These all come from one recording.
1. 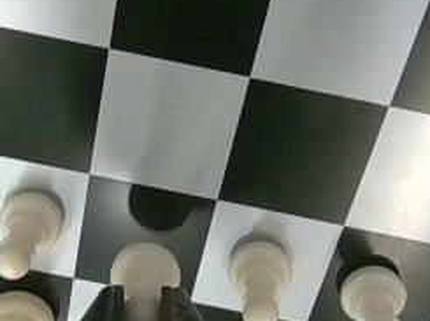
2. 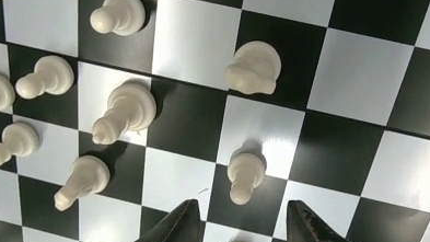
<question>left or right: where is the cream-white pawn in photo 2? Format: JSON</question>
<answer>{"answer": "left"}</answer>
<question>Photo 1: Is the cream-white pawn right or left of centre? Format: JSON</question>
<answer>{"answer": "left"}</answer>
